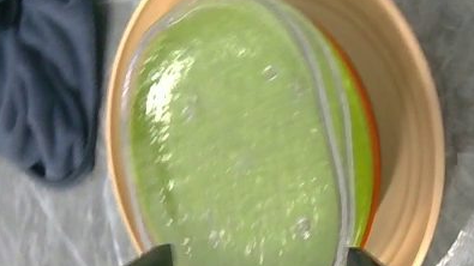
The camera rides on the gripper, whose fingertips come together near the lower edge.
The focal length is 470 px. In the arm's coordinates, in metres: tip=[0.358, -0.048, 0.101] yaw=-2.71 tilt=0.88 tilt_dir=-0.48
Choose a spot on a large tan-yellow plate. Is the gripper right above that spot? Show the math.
Large tan-yellow plate: at (409, 156)
Going straight down, the gripper lands at: (336, 226)
Gap right in the picture ≈ 0.018 m
Gap up in the picture ≈ 0.026 m
Picture right, in the arm's axes = (cos(yaw), sin(yaw)) = (cos(-2.71), sin(-2.71)) = (-0.908, -0.418)
Picture up, in the arm's axes = (-sin(yaw), cos(yaw)) = (0.418, -0.908)
Move = gap right × picture right + gap up × picture up = 0.018 × (-0.908, -0.418) + 0.026 × (0.418, -0.908) = (-0.005, -0.031) m
Goal = tip + move = (0.358, -0.048) + (-0.005, -0.031) = (0.353, -0.079) m
Distance to move = √((-0.005)² + (-0.031)²) = 0.031 m
Lined up (within 0.02 m)? 0.031 ≥ 0.02, so no
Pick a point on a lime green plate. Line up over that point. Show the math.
Lime green plate: at (229, 156)
Going straight down, the gripper lands at: (336, 226)
Gap right in the picture ≈ -0.059 m
Gap up in the picture ≈ 0.023 m
Picture right, in the arm's axes = (cos(yaw), sin(yaw)) = (cos(-2.71), sin(-2.71)) = (-0.908, -0.418)
Picture up, in the arm's axes = (-sin(yaw), cos(yaw)) = (0.418, -0.908)
Move = gap right × picture right + gap up × picture up = -0.059 × (-0.908, -0.418) + 0.023 × (0.418, -0.908) = (0.063, 0.004) m
Goal = tip + move = (0.358, -0.048) + (0.063, 0.004) = (0.421, -0.044) m
Distance to move = √(0.063² + 0.004²) = 0.063 m
Lined up before the move (within 0.02 m)? 0.063 ≥ 0.02, so no
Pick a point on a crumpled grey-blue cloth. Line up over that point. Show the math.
Crumpled grey-blue cloth: at (1, 36)
Going straight down, the gripper lands at: (336, 226)
Gap right in the picture ≈ -0.259 m
Gap up in the picture ≈ 0.092 m
Picture right, in the arm's axes = (cos(yaw), sin(yaw)) = (cos(-2.71), sin(-2.71)) = (-0.908, -0.418)
Picture up, in the arm's axes = (-sin(yaw), cos(yaw)) = (0.418, -0.908)
Move = gap right × picture right + gap up × picture up = -0.259 × (-0.908, -0.418) + 0.092 × (0.418, -0.908) = (0.274, 0.025) m
Goal = tip + move = (0.358, -0.048) + (0.274, 0.025) = (0.632, -0.023) m
Distance to move = √(0.274² + 0.025²) = 0.275 m
Lined up before the move (within 0.02 m)? 0.275 ≥ 0.02, so no
